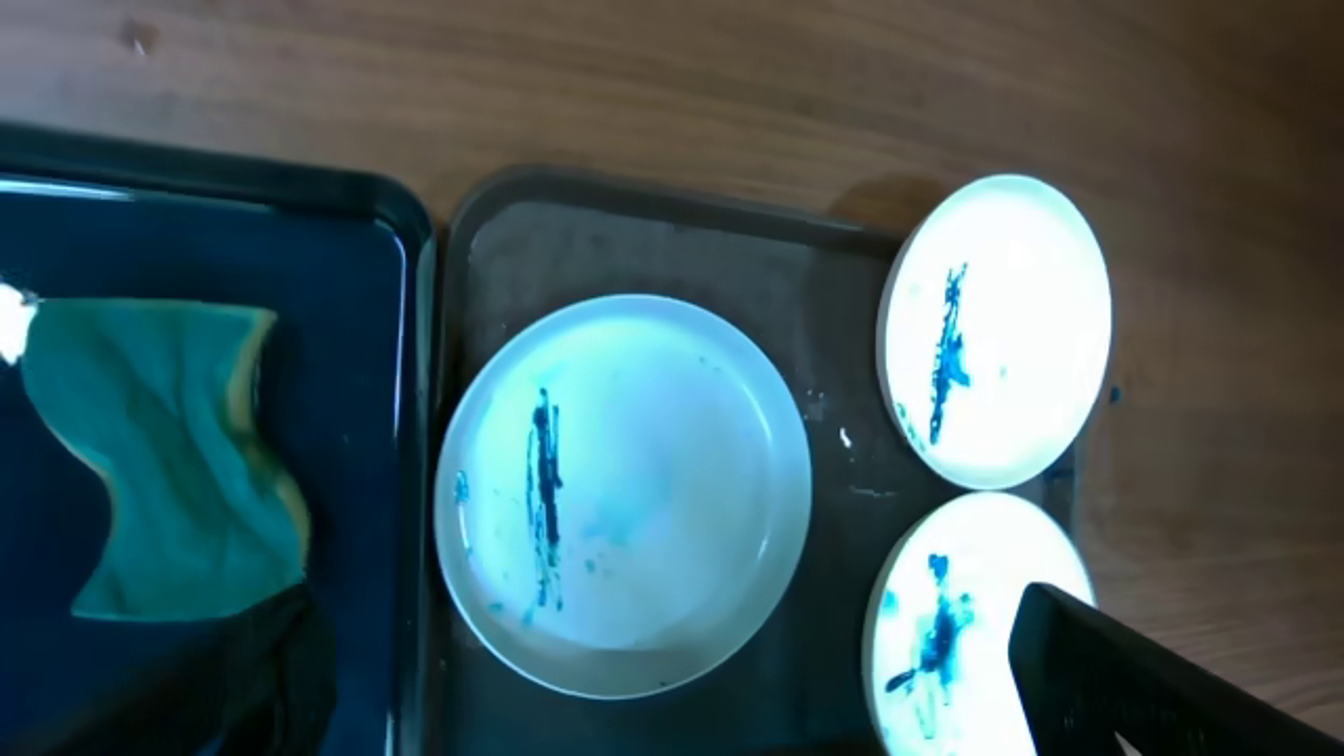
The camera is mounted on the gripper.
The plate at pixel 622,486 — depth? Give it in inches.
13.1
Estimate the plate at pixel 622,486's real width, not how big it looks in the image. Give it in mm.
185
